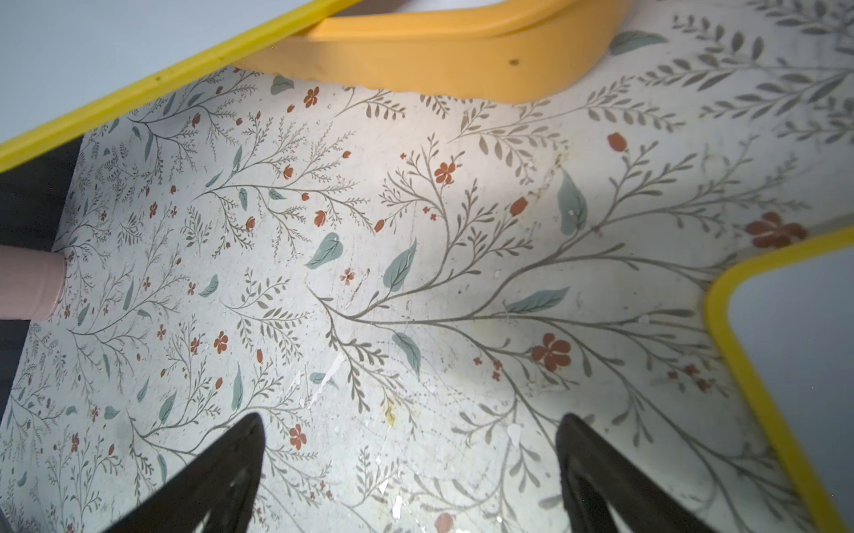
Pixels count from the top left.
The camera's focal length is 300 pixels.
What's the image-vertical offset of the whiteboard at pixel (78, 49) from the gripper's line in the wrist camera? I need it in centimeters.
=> 11.3 centimetres up in the tool frame.
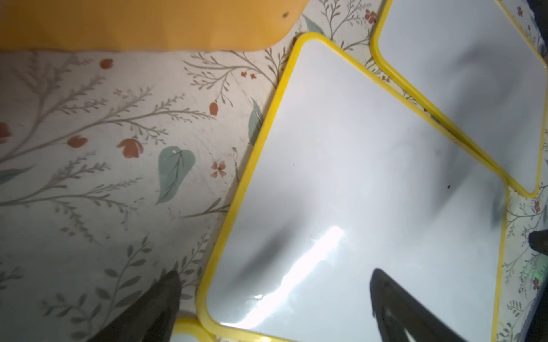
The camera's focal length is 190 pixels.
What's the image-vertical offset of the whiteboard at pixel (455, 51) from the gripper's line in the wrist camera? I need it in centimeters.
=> 10.3 centimetres up in the tool frame.
